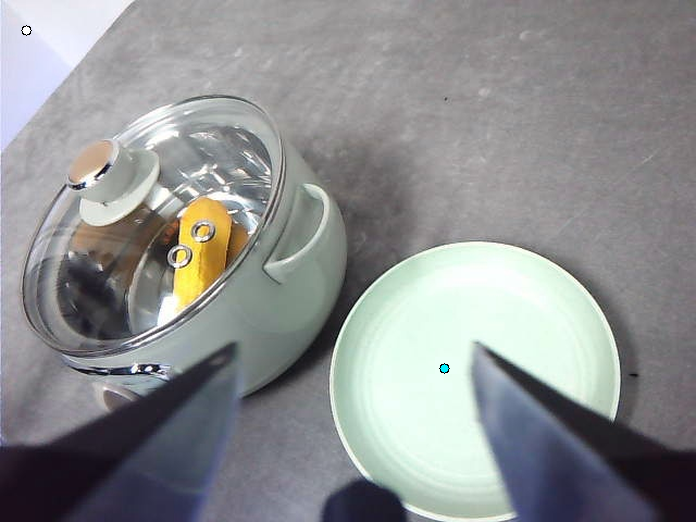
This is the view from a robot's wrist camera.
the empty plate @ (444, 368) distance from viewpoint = 37.4 centimetres
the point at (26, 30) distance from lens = 96.6 centimetres
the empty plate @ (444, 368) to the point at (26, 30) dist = 107.5 centimetres
